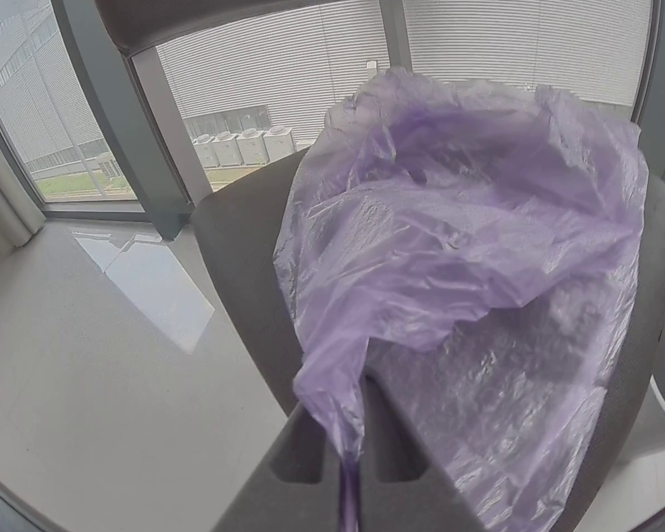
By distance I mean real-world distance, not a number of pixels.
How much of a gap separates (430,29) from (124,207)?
4.432ft

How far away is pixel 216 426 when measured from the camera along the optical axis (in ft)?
1.768

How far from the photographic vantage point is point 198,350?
2.181ft

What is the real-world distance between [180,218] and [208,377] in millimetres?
633

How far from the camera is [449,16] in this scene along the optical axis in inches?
17.30

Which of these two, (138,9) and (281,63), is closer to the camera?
(138,9)

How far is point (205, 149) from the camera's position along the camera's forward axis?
855mm

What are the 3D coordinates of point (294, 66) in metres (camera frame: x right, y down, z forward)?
(-0.097, -0.485, 0.600)

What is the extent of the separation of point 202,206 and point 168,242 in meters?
0.832

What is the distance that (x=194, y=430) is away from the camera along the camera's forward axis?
1.757ft

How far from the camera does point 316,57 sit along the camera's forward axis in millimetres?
573

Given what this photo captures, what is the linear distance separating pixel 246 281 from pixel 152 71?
22.0 cm

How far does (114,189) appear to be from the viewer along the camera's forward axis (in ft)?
3.729

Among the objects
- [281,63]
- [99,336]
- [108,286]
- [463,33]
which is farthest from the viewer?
[108,286]

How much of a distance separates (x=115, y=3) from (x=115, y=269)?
1.018 metres

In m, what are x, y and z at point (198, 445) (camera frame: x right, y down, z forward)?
(-0.268, 0.368, 0.515)

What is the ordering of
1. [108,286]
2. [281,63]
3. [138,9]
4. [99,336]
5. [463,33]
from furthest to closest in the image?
[108,286]
[99,336]
[281,63]
[463,33]
[138,9]

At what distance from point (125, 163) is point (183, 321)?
20.35 inches

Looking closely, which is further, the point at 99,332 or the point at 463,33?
the point at 99,332

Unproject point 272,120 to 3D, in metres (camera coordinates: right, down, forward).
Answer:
(-0.171, -0.399, 0.730)

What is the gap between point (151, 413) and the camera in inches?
22.25

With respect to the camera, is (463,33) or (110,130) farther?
(110,130)

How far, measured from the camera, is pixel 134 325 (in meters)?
0.738
